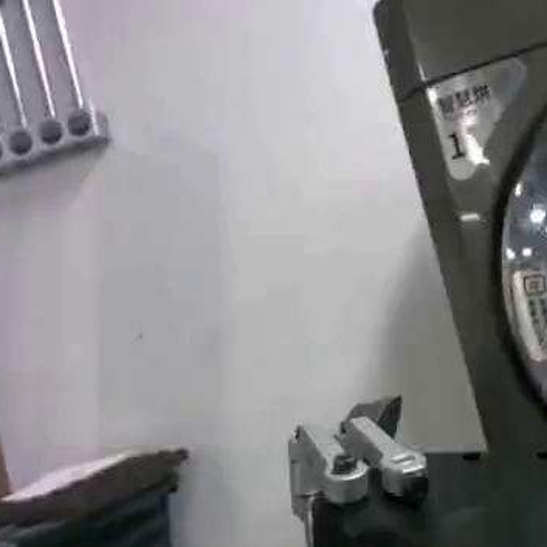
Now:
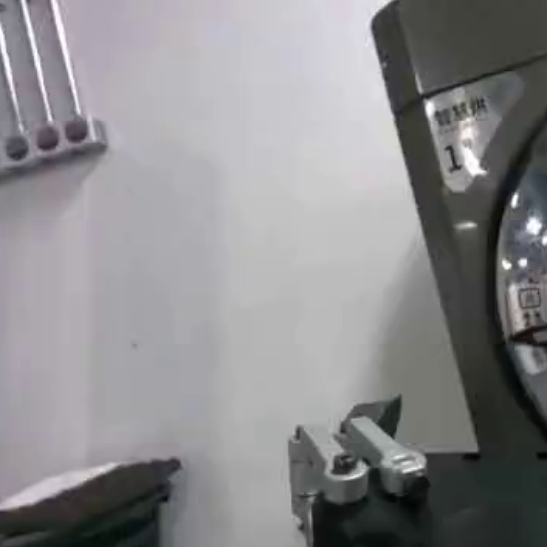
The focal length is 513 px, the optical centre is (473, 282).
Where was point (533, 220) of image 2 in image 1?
[538, 209]
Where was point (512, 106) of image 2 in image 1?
[515, 92]
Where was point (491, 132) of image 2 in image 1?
[494, 120]
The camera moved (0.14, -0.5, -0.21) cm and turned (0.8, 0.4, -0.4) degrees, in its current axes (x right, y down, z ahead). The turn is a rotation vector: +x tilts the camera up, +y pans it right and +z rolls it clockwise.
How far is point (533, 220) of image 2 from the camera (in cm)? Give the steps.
Match in image 1: (538, 209)
Lens distortion: small
Corrected for the turn = (538, 209) rotated by (-0.8, -0.4, 0.4) degrees = (535, 217)
Disparity in y = 217 - 220 = -3 px, too small to triangulate
Depth ~ 57.3 cm
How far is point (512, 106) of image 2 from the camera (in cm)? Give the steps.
Match in image 1: (515, 92)
Lens distortion: small
Corrected for the turn = (515, 92) rotated by (-0.8, -0.4, 0.4) degrees = (512, 100)
Disparity in y = 100 - 106 = -6 px, too small to triangulate
Depth ~ 58.9 cm
